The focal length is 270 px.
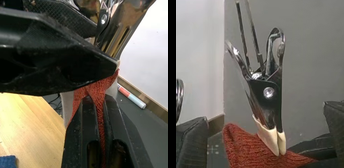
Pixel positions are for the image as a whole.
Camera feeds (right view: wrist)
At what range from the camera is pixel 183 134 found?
0.085 metres

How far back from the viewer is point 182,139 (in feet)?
0.267

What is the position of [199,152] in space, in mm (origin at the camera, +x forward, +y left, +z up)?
(90, 21, -24)

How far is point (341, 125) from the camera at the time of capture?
93 millimetres

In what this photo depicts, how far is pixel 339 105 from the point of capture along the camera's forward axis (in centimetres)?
10.3

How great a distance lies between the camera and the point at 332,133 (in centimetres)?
10.4

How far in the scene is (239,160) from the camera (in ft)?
0.413

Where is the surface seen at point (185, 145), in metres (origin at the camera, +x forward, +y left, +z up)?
(0.079, 0.022, -0.019)

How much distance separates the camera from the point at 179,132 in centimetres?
8.7

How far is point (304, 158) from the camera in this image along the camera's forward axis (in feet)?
0.417

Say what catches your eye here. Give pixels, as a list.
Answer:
- metal clip (266, 94)
